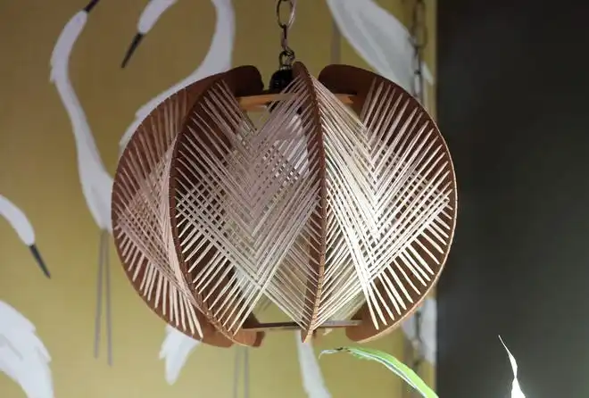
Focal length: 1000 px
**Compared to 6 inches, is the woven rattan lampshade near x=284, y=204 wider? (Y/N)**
Y

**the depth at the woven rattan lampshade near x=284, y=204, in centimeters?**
95.4 centimeters

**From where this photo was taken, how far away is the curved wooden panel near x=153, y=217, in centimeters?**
103.6 centimeters

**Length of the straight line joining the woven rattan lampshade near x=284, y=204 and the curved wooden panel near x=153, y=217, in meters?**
0.160 meters

